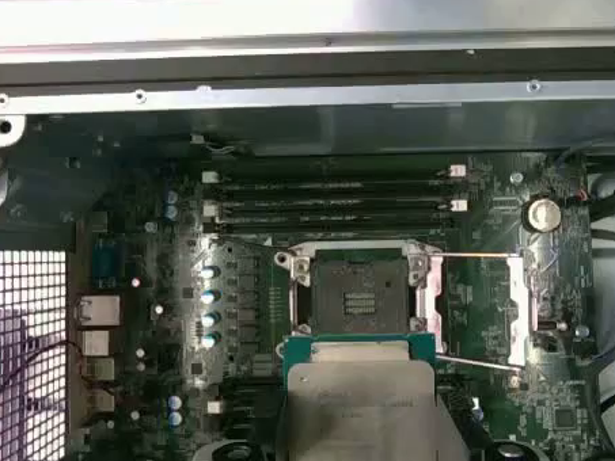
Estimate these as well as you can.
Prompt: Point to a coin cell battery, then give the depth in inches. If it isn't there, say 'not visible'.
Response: <545, 213>, 12.8 inches

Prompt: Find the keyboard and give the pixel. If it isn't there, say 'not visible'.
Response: not visible

